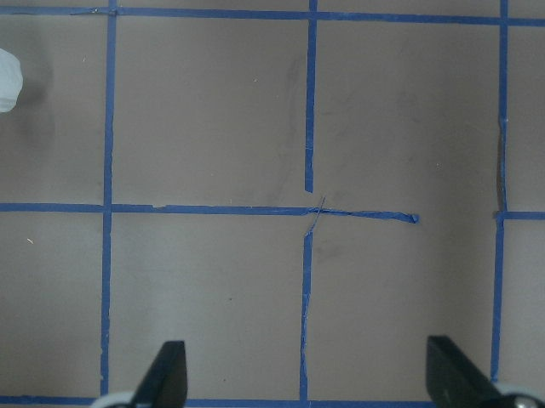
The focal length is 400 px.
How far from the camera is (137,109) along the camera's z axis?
1.569 ft

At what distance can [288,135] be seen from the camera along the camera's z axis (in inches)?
19.00

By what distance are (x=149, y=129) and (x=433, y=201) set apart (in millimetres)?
358

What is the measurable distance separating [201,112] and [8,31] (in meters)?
0.251

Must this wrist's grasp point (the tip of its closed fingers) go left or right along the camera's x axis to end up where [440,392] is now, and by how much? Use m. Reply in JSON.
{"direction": "right", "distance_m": 0.044}

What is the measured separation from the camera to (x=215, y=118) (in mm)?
480

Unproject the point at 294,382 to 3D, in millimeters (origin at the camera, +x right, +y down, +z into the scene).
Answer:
(26, 220, 491)

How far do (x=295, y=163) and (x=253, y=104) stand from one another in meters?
0.088

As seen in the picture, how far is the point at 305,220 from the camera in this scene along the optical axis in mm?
486

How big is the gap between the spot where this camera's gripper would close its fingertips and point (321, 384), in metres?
0.373

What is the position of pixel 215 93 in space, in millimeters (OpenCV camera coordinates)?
(-71, -137, 480)

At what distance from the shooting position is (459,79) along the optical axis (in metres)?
0.484

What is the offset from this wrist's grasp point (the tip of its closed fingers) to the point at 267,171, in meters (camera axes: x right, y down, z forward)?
(-0.019, -0.100, 0.323)

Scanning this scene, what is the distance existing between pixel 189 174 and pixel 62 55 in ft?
0.686

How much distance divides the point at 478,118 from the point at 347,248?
0.227 meters

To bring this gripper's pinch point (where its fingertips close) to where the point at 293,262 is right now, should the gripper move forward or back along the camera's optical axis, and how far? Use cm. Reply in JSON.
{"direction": "forward", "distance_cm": 32.6}

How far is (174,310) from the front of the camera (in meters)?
0.486

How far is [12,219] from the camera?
0.479 metres

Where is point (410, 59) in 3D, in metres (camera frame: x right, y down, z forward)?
(0.168, -0.179, 0.483)

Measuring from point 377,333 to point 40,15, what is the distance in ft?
1.854

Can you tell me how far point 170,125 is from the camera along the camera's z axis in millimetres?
480

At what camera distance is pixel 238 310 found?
1.598 ft
